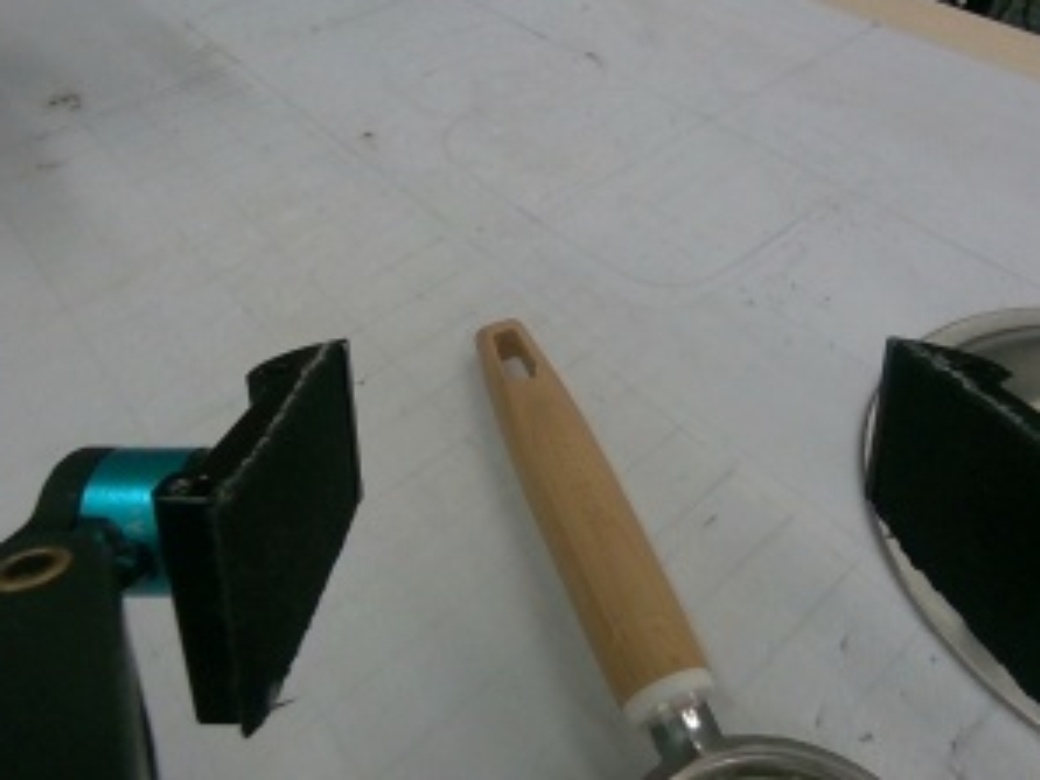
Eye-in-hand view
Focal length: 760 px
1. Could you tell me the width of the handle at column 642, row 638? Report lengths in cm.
2.1 cm
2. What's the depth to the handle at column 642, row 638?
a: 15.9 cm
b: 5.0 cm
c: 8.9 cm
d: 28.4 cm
a
